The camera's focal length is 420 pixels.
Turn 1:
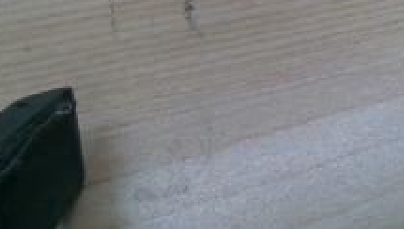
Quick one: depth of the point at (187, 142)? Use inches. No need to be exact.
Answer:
4
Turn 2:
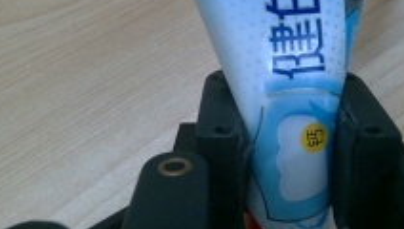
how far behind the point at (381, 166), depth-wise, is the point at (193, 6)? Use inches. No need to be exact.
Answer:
5
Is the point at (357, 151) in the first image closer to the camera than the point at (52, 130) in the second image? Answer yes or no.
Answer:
Yes.
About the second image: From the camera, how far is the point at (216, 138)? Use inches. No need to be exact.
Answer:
3
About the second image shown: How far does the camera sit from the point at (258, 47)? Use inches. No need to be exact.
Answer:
3
